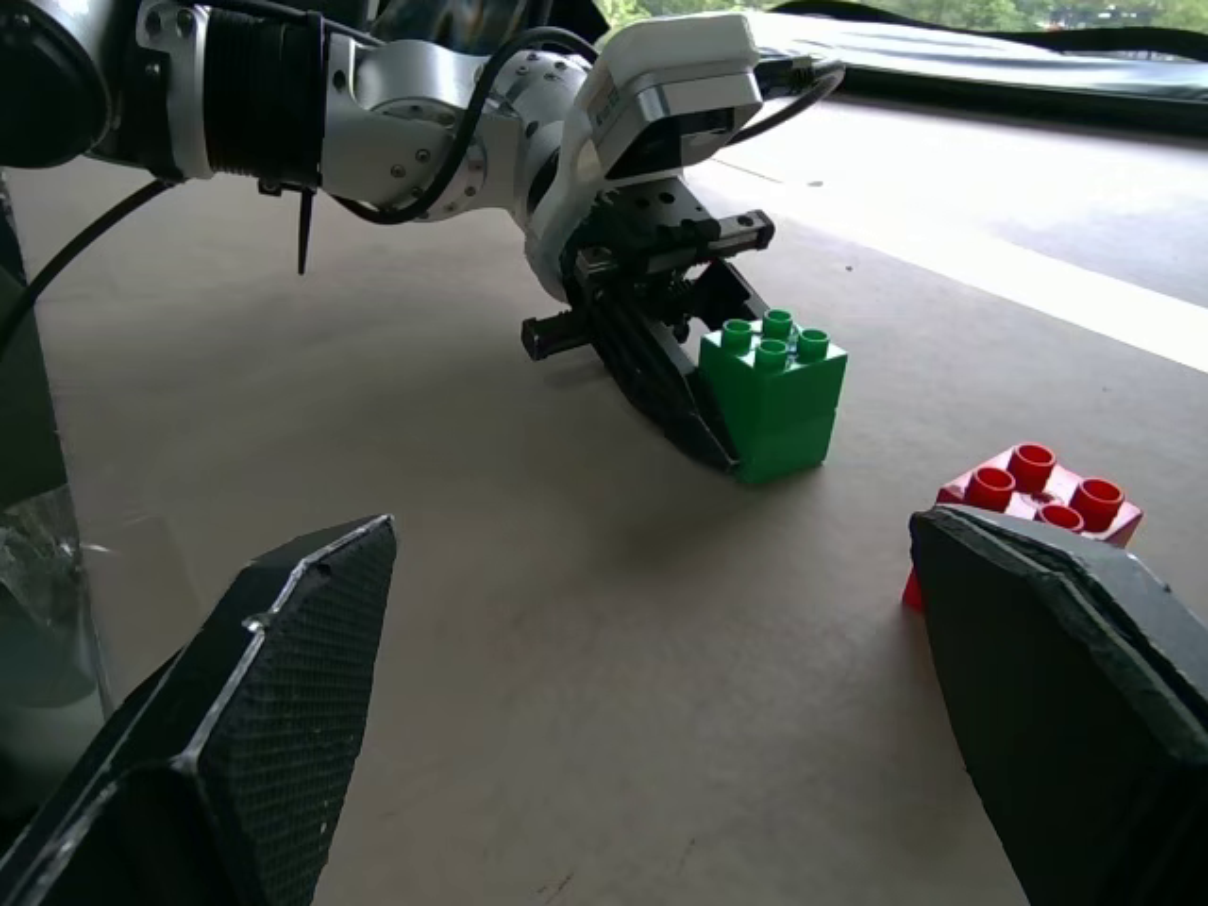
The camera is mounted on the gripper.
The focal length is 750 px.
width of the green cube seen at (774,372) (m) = 0.039
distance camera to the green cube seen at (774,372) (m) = 0.219
